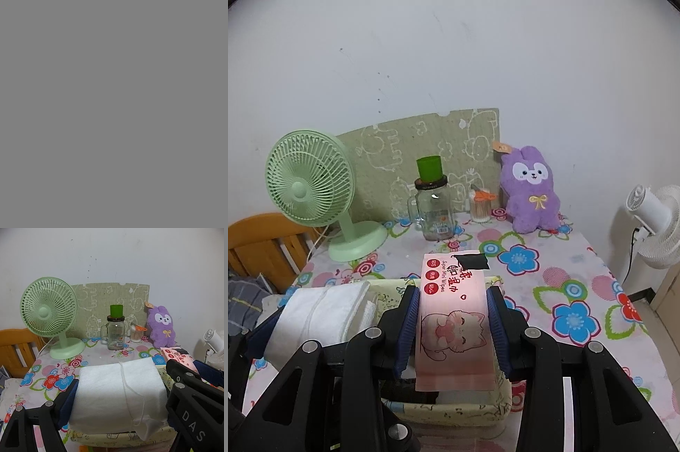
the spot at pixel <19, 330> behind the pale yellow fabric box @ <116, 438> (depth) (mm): 407
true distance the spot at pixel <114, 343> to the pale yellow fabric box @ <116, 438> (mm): 386
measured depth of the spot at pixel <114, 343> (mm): 477
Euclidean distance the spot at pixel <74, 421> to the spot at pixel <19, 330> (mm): 695
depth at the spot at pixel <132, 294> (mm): 534
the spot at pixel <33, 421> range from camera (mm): 53
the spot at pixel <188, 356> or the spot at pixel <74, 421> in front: spot at pixel <74, 421>
